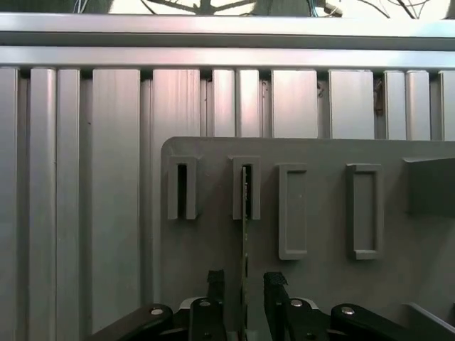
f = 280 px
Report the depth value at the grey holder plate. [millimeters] 181mm
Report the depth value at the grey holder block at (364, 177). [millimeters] 174mm
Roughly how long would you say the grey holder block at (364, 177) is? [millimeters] 58mm
